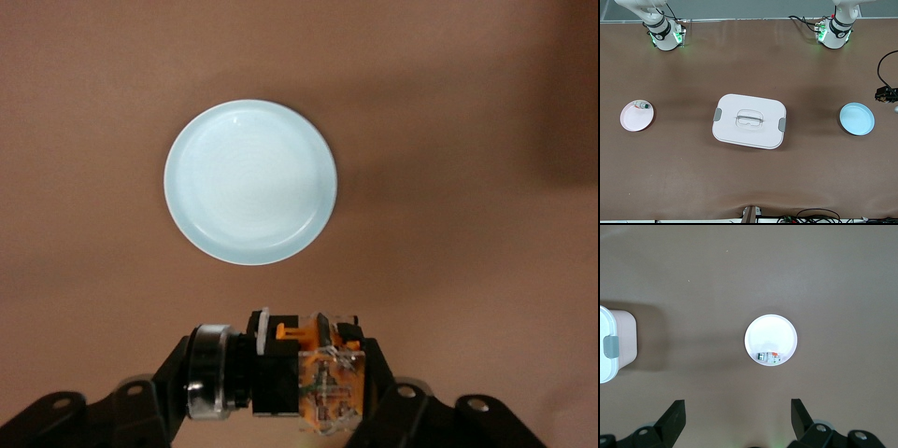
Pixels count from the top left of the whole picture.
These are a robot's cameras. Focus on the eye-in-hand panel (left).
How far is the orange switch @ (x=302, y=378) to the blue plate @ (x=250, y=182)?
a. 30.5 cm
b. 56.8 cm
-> a.
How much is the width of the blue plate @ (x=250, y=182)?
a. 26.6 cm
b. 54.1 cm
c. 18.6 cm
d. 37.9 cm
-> c.
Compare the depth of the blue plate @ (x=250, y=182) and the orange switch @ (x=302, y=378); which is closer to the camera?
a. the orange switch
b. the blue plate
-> a.
